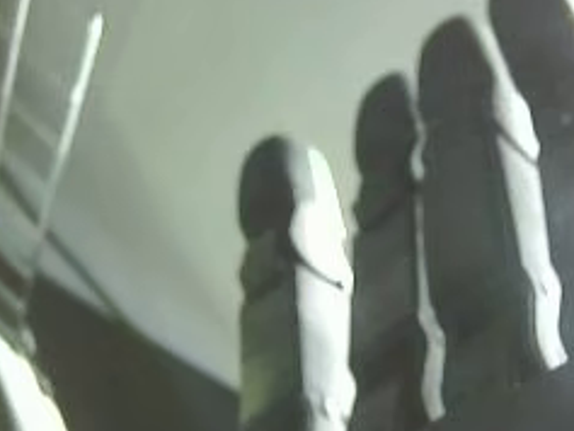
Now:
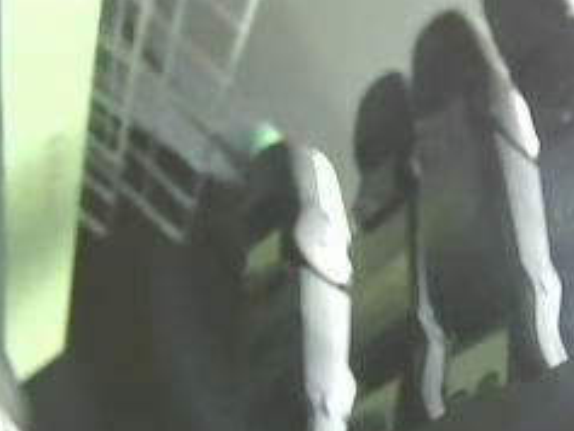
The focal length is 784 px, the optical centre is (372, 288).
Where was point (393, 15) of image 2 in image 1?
[217, 143]
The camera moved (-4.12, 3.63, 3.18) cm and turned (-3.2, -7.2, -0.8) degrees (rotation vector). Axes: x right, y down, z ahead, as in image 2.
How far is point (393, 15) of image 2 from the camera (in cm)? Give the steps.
In image 1: (217, 143)
Lens distortion: small
Corrected for the turn = (217, 143) rotated by (3.2, 7.2, 0.8) degrees = (319, 98)
Parallax in y = 98 - 15 = 83 px
Pixels from centre = 98 - 288 = -190 px
Depth = (focal length · move down - pixels from centre · move ahead) / parallax = (784 · 3.63 - (-190) · 3.18) / 83 = (2845.92 - (-604.2)) / 83 = 3450.12 / 83 = 41.6 cm
